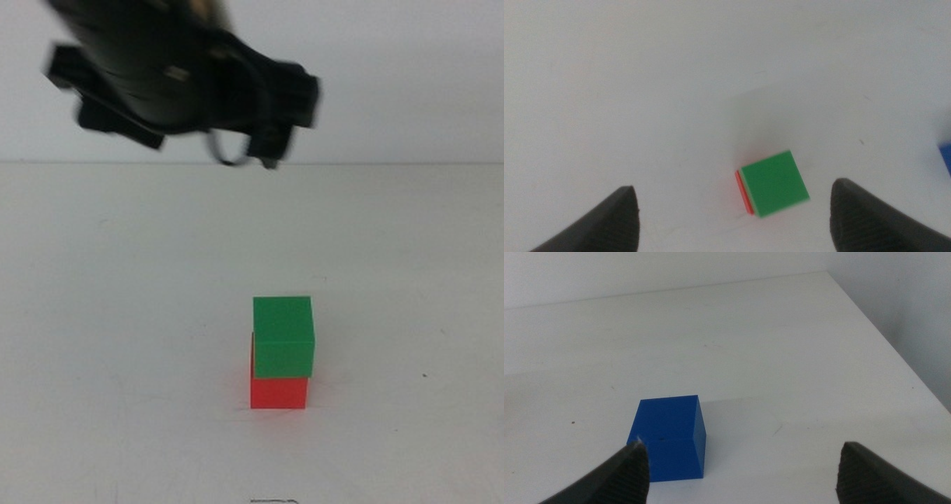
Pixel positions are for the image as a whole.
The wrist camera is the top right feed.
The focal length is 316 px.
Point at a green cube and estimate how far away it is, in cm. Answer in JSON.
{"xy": [774, 184], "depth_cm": 27.3}
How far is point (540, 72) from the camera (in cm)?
41.3
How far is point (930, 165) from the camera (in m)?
0.393
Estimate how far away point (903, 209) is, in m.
0.380
